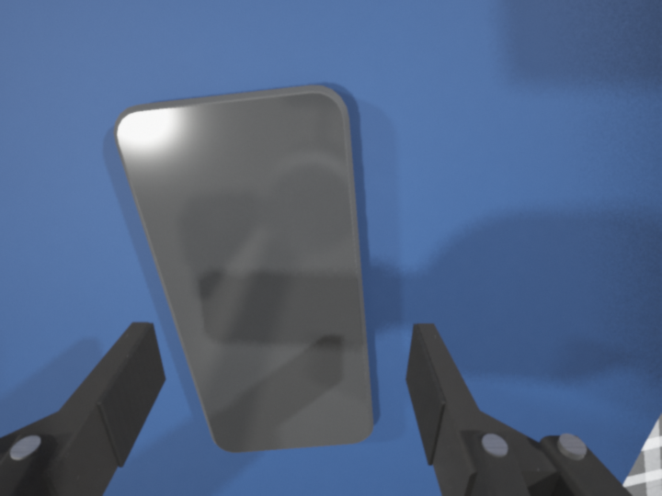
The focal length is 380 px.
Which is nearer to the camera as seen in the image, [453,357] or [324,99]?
[324,99]

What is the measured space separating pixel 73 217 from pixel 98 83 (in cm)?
4.6

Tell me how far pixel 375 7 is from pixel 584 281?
0.390 ft

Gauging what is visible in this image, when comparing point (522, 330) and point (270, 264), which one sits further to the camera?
point (522, 330)

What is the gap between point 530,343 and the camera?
0.152 metres

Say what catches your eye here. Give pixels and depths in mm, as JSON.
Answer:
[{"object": "phone", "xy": [258, 259], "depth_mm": 127}]

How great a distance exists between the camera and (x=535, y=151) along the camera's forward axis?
0.398 ft

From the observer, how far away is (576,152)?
12.2 centimetres

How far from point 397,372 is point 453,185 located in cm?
8.0

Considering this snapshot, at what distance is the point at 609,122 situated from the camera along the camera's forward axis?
118 mm

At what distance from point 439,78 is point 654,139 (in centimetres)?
7.2

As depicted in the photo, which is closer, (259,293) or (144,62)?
(144,62)

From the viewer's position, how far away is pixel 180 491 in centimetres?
18.9

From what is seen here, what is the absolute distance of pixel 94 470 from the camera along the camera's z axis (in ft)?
0.271

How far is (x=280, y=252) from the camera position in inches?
4.98

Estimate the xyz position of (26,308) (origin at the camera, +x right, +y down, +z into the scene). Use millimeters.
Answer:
(-115, 23, 144)

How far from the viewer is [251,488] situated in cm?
18.8

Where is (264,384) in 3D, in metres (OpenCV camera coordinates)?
(-0.026, 0.054, 0.150)
